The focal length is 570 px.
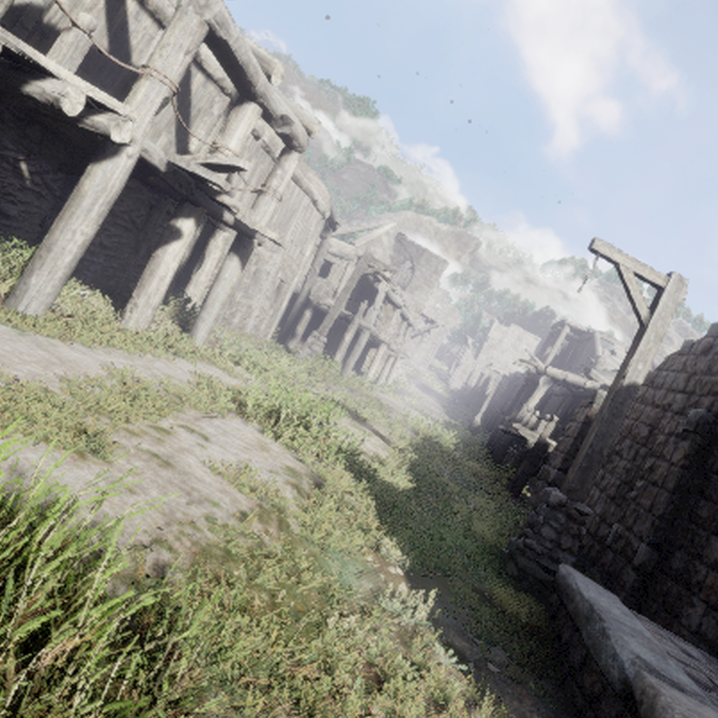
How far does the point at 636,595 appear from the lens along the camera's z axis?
884 centimetres

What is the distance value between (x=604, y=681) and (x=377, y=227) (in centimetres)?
2982

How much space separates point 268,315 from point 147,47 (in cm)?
1199

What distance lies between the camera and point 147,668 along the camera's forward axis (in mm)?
2750

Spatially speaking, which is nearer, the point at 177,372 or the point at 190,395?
the point at 190,395

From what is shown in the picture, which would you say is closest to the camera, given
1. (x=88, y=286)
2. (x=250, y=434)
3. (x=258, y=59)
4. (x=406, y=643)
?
(x=406, y=643)

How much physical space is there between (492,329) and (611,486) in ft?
216

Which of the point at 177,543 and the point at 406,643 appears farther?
the point at 406,643

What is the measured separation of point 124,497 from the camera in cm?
399

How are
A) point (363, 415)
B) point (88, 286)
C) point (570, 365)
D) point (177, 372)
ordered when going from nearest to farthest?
point (177, 372) → point (88, 286) → point (363, 415) → point (570, 365)

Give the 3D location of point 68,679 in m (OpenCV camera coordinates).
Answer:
(-0.98, 1.09, 2.35)

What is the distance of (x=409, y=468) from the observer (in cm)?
1075

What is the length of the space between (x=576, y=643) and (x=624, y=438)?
772cm

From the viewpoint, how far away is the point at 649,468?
986 centimetres

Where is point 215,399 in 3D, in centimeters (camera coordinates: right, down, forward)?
(-179, 45, 787)

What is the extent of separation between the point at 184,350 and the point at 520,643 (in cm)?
614

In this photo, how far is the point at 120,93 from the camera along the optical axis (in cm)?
999

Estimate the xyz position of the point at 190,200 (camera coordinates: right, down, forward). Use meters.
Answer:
(-2.66, -2.60, 9.40)

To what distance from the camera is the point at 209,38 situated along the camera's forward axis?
8.04m

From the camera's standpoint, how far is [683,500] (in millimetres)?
8730

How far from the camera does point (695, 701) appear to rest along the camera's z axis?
13.6 feet

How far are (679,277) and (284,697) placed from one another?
7307 mm

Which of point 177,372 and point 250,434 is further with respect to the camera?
point 177,372
